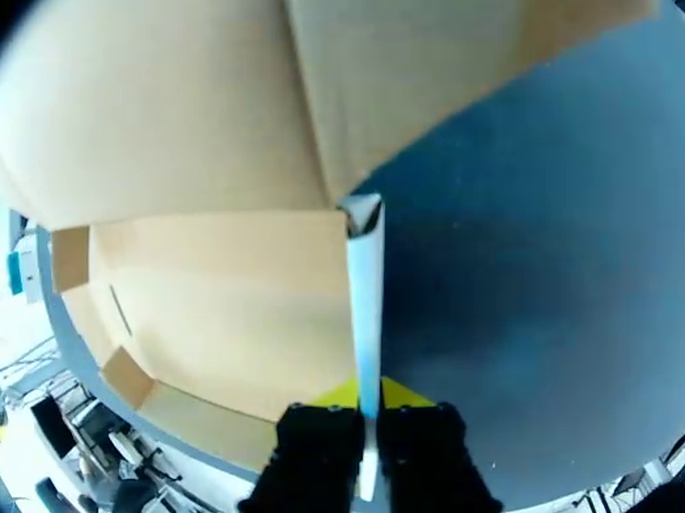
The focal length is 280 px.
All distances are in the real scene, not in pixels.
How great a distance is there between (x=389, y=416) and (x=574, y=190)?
0.144m

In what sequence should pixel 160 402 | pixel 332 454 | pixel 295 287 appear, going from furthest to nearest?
1. pixel 160 402
2. pixel 295 287
3. pixel 332 454

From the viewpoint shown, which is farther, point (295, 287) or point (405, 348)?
point (405, 348)

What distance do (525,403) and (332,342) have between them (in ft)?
0.439

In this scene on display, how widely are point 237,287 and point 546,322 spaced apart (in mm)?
160

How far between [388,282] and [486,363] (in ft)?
0.243

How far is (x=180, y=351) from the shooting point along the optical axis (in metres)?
0.142

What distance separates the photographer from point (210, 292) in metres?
0.115

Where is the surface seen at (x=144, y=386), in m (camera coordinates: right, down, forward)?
(-0.166, 0.101, 0.163)

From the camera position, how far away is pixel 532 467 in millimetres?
129

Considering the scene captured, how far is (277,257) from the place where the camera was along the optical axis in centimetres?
10.0

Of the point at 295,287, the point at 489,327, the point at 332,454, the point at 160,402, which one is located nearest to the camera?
the point at 332,454

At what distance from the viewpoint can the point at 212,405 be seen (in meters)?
0.159

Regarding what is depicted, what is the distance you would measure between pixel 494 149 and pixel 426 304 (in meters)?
0.088

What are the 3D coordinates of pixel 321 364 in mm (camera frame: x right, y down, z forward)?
(-10, 48, 115)

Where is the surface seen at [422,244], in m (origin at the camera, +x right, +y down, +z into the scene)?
(0.039, -0.006, 0.132)

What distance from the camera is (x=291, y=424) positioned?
67mm

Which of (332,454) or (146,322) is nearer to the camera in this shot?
(332,454)

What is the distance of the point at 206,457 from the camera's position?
21.7cm

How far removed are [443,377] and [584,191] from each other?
5.33 inches

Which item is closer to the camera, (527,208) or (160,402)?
(527,208)

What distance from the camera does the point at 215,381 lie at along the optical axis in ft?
0.476

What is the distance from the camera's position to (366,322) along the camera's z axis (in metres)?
0.068
